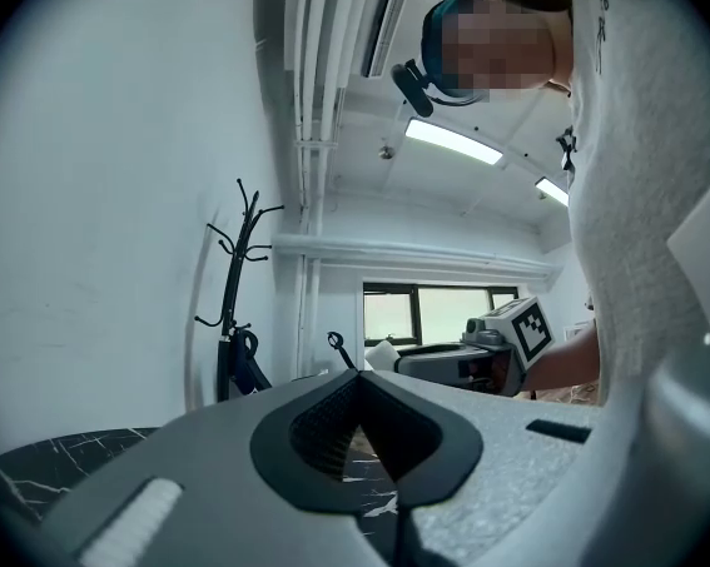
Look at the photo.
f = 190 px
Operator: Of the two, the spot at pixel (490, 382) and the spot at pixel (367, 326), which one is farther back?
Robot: The spot at pixel (367, 326).
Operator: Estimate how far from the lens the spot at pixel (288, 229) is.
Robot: 2.38 meters.
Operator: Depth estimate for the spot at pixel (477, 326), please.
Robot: 0.22 meters.
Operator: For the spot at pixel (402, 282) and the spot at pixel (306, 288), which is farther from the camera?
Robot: The spot at pixel (402, 282).
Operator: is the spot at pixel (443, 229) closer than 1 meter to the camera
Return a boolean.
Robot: False
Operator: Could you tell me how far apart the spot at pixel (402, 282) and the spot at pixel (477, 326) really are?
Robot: 2.70 meters.
